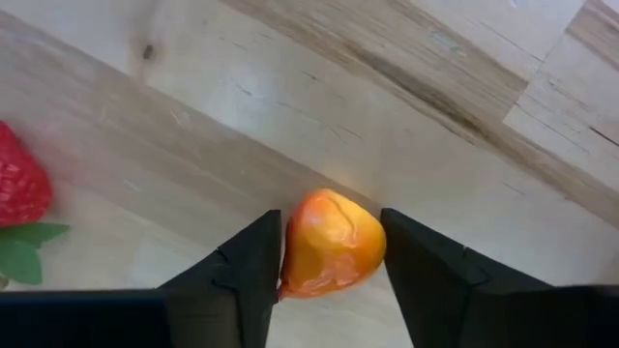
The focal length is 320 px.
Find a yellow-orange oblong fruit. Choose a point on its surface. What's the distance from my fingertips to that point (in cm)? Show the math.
Where the fingertips would meet: pixel (339, 226), depth ~ 10.9 cm
Yellow-orange oblong fruit: pixel (336, 243), depth ~ 8.6 cm
Forward = object depth - fingertip depth = 8.6 - 10.9 = -2.3 cm
Right of the fingertips ~ -0.3 cm
Down from the fingertips ~ 0.1 cm
Straight-line distance = sqrt(forward**2 + right**2 + down**2) = sqrt((-2.3)**2 + (-0.3)**2 + 0.1**2) = 2.3 cm
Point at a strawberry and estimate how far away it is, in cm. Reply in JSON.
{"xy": [24, 182], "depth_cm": 9.2}
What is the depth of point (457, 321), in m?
0.06
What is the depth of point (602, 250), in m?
0.12
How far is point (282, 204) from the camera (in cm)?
11.2
